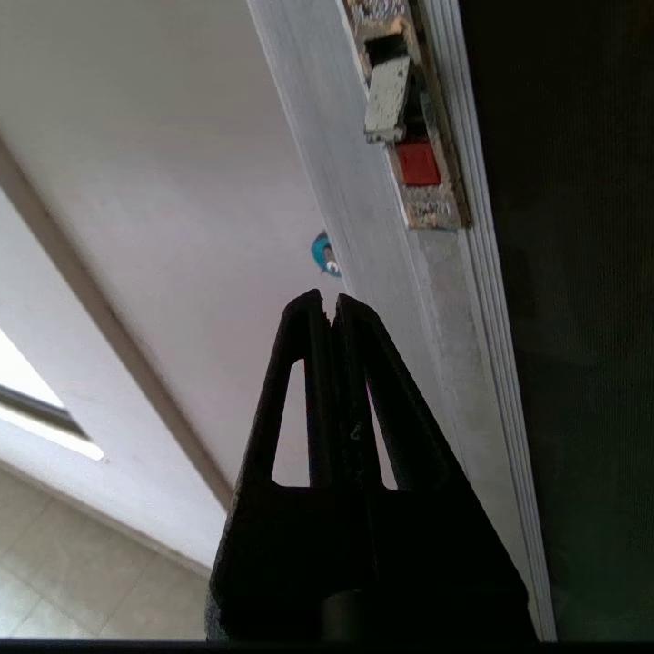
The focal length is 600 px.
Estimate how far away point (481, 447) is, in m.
0.283
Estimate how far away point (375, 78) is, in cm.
18.6
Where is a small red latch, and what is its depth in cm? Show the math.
Pixel: (419, 163)
Endpoints: (413, 141), (423, 186)
Size in pixels = sqrt((423 - 413)^2 + (186 - 141)^2) = 46 px
Actual size: about 1.6 cm
Distance from the camera = focal length * actual size / size in pixels = 600 * 1.6 / 46 = 20.9 cm
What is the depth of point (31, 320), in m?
1.099
